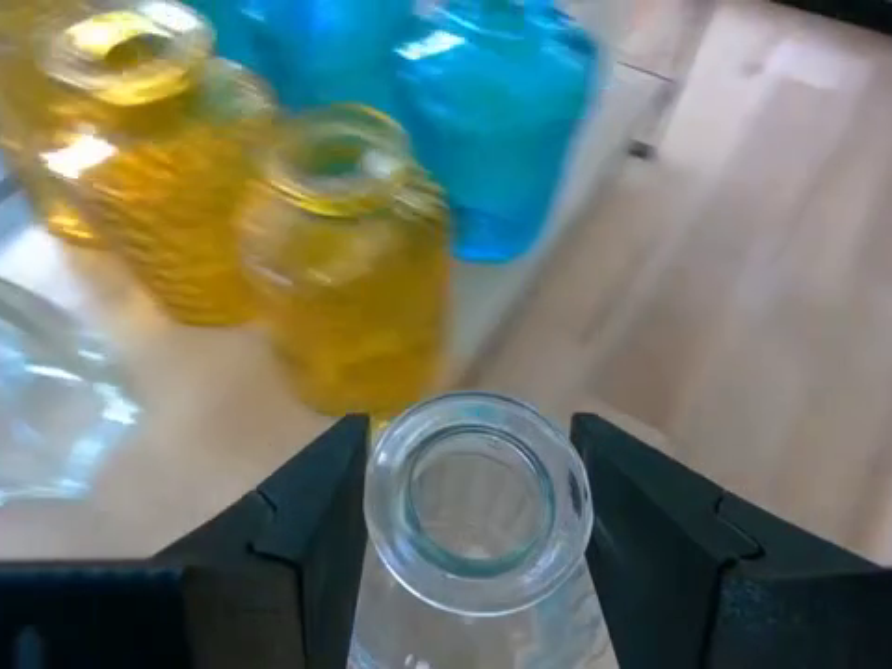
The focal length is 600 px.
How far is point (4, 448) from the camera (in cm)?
20.3
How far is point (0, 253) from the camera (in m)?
0.254
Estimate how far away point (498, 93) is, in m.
0.189
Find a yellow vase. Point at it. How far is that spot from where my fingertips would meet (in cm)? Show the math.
Where the fingertips would meet: pixel (479, 445), depth ≈ 11.0 cm
Yellow vase: pixel (348, 212), depth ≈ 14.8 cm
Ahead = object depth - fingertip depth = 14.8 - 11.0 = 3.8 cm
Right of the fingertips ≈ -2.9 cm
Down from the fingertips ≈ -5.0 cm
Straight-line distance = sqrt(ahead^2 + right^2 + down^2) = sqrt(3.8^2 + (-2.9)^2 + (-5.0)^2) = 6.9 cm
